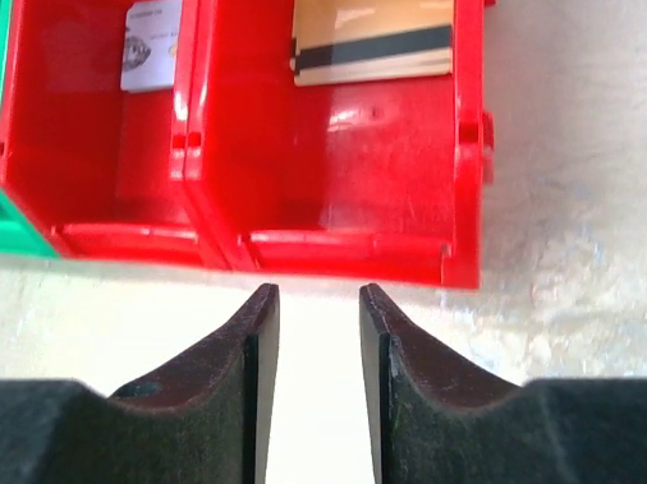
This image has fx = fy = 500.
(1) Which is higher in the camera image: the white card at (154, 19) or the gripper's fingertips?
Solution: the white card at (154, 19)
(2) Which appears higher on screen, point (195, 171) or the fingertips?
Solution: point (195, 171)
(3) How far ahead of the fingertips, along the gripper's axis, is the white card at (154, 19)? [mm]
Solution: 223
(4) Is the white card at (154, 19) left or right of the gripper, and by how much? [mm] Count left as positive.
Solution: +105
